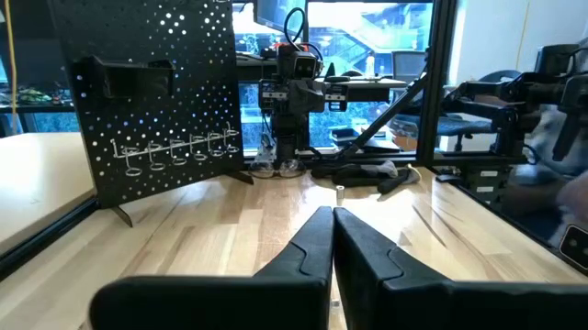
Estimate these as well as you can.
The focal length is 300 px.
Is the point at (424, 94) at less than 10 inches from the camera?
no
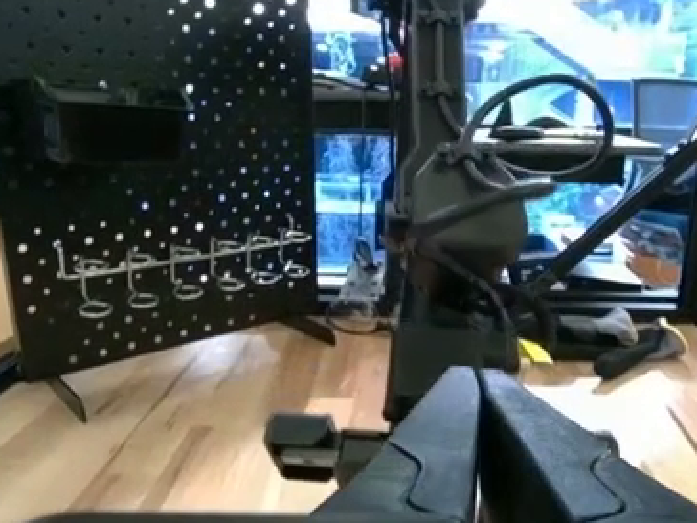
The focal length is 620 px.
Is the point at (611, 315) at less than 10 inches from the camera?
no
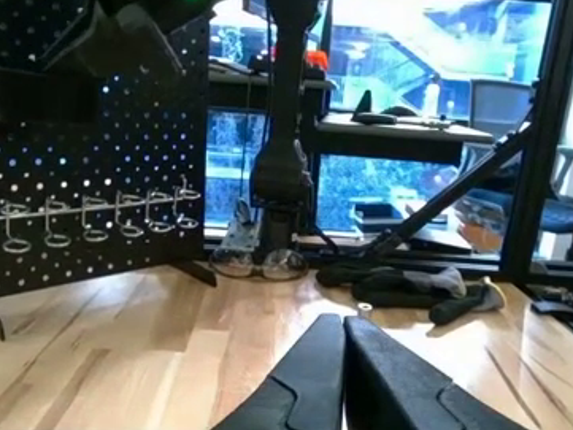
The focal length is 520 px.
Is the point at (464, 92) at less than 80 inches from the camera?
no
